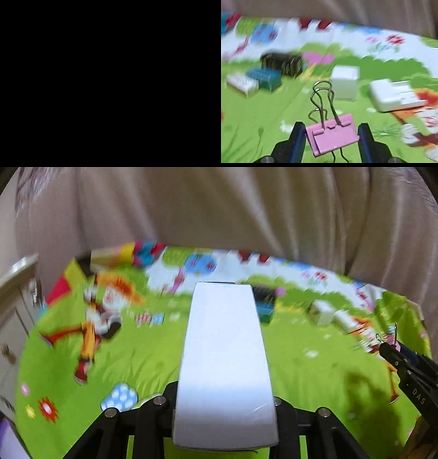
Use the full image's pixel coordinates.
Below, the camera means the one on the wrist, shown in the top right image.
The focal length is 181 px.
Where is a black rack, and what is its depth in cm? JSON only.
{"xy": [282, 62], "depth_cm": 34.2}
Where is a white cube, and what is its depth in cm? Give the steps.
Location: (344, 81)
Edge pixels: (343, 99), (345, 65)
Apparent size = sqrt((345 - 343)^2 + (99 - 65)^2) = 34 px
Physical size ≈ 5.5 cm
Depth = focal length * physical size / apparent size = 181 * 5.5 / 34 = 29.3 cm
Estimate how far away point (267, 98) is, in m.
0.290
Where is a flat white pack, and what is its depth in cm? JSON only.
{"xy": [397, 95], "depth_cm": 25.8}
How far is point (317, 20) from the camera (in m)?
0.508
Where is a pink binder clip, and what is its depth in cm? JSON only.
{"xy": [331, 135], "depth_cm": 11.0}
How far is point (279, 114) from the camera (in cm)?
25.6
